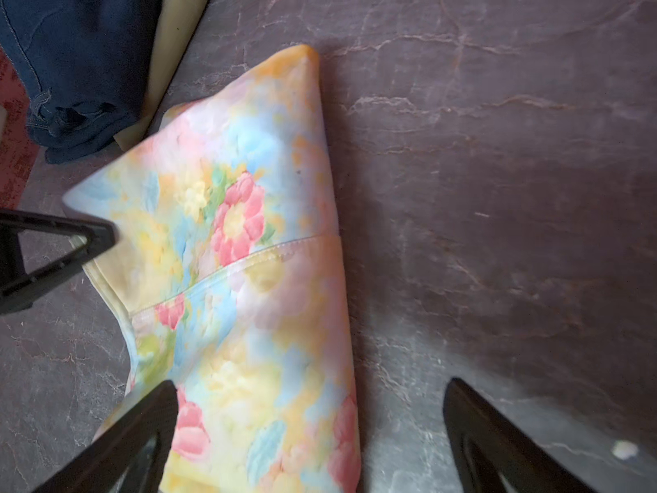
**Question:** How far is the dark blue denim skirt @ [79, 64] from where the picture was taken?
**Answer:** 9.2 inches

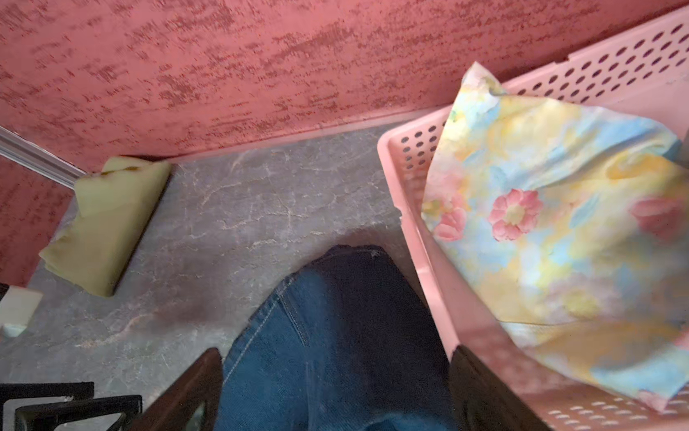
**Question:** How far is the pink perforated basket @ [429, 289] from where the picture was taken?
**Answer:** 8.3 inches

